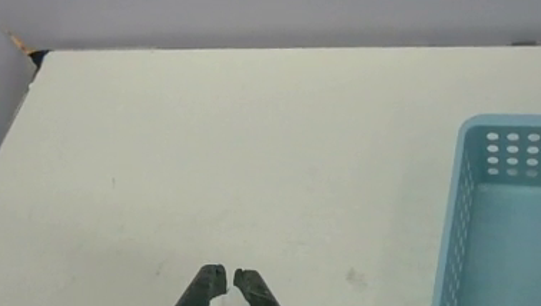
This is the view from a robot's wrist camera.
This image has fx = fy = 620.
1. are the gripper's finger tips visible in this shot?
Yes, two dark tips show at the bottom edge.
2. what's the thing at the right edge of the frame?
light blue plastic basket
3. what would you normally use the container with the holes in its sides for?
holding or organizing small items
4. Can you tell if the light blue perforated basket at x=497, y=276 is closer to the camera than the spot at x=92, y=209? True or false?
true
